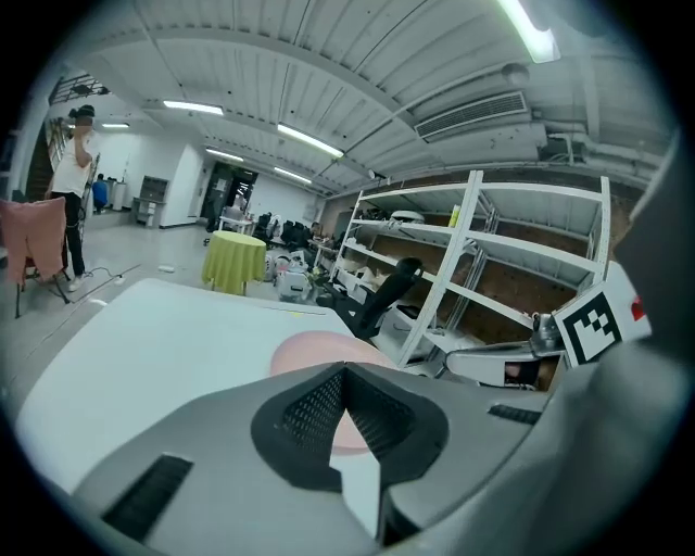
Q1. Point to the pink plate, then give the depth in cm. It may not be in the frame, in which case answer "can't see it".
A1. [327, 351], 35 centimeters

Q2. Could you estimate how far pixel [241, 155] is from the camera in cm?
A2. 379

